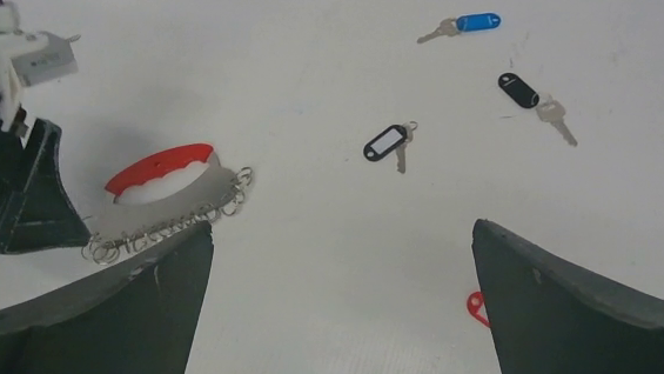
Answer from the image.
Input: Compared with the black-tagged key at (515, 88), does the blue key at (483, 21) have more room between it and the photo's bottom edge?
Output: yes
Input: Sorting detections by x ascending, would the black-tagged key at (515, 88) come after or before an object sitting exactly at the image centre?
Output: after
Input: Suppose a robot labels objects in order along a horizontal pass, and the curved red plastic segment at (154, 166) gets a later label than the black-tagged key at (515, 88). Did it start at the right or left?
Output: right
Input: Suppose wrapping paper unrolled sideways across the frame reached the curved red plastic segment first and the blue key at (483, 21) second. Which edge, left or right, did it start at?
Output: left
